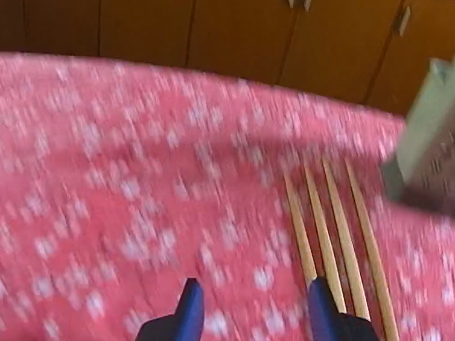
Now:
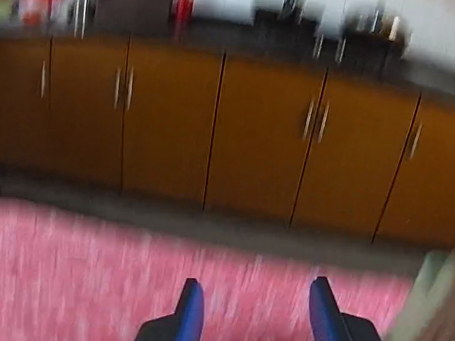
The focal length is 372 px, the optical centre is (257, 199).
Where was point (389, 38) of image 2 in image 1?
out of view
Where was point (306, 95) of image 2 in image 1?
out of view
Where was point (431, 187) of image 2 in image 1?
[420, 68]
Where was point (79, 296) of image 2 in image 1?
[46, 108]
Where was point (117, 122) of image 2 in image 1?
[94, 1]
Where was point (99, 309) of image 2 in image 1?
[67, 117]
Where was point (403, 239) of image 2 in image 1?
hidden
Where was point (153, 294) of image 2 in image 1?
[130, 101]
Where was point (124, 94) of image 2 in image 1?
out of view
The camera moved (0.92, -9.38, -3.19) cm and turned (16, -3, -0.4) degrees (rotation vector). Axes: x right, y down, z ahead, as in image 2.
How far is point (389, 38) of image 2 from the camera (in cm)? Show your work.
In image 1: out of view, so can't triangulate
Estimated depth ≈ 133.9 cm
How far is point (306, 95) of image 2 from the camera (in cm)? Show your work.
In image 1: out of view, so can't triangulate
Estimated depth ≈ 130.2 cm
